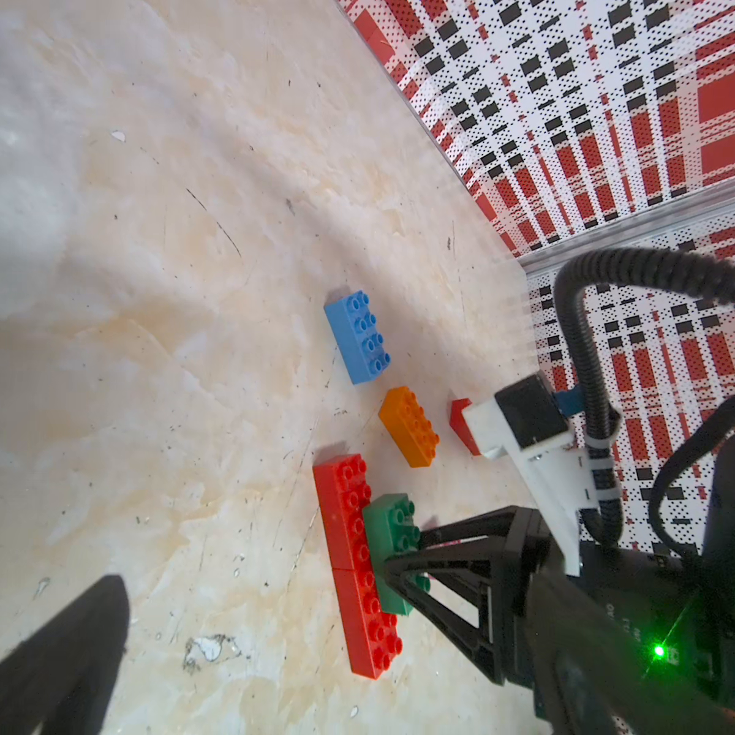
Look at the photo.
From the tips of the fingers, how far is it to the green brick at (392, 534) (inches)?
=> 7.2 in
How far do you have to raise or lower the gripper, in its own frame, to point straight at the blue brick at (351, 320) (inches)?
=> down 1.1 in
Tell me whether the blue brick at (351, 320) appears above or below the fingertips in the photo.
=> above
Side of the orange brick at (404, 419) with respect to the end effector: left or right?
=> right
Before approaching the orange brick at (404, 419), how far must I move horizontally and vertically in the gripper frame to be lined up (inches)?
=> right 2.6 in, then down 4.3 in
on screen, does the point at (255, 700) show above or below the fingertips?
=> below
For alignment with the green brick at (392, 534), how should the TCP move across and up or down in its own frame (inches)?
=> right 1.7 in, then down 4.9 in
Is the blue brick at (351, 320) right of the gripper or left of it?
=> right
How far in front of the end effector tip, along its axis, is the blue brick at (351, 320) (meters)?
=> 0.236 m
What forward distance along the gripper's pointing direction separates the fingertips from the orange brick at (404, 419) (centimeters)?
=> 22.8 cm
